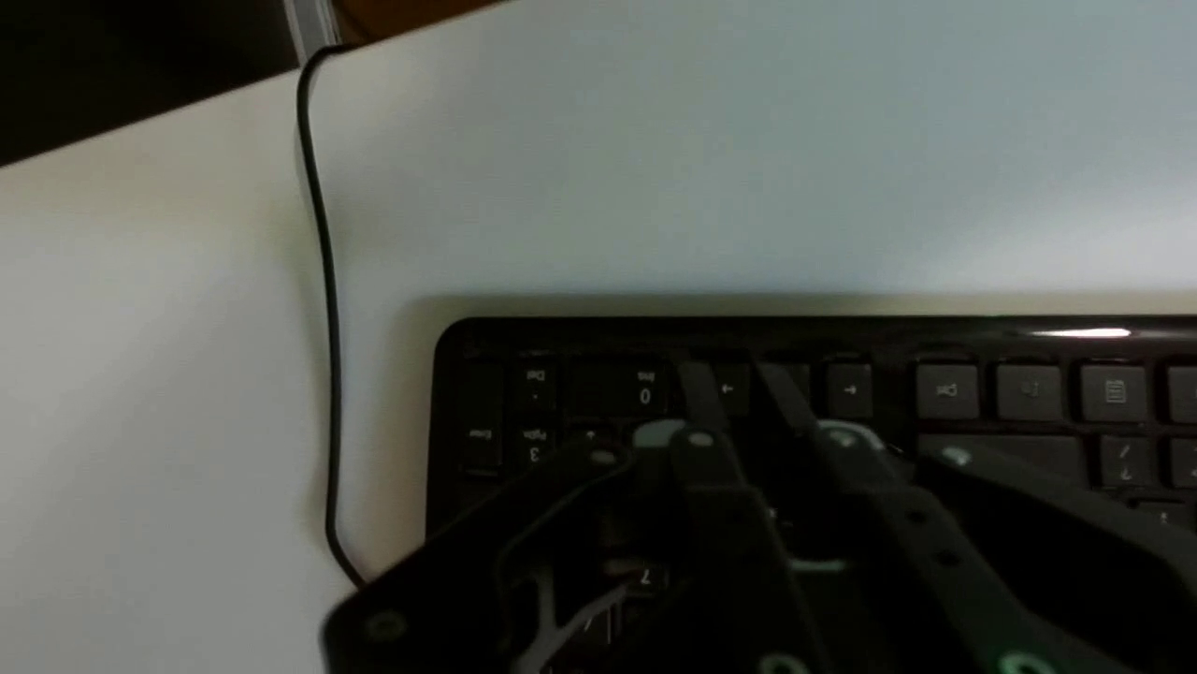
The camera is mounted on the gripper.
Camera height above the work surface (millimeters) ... 245
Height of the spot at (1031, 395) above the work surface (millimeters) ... 18
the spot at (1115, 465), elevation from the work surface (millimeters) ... 19
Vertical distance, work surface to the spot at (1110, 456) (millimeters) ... 19
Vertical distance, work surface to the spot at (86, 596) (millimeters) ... 0
